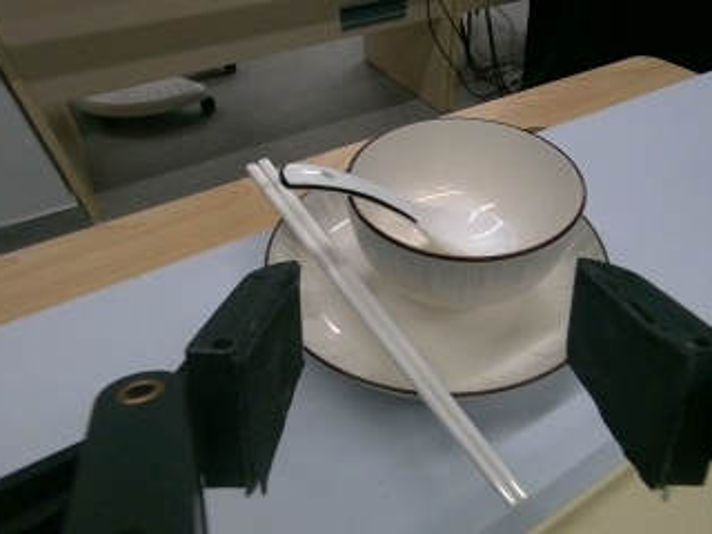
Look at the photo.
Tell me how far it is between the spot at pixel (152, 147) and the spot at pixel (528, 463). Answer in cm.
around 164.3 cm
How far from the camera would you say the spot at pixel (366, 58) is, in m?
around 2.000 m
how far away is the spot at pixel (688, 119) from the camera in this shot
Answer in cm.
around 39.1 cm
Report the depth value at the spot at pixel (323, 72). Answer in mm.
around 1936 mm
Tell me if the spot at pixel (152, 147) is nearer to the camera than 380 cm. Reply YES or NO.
YES
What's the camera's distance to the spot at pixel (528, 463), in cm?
around 20.3 cm
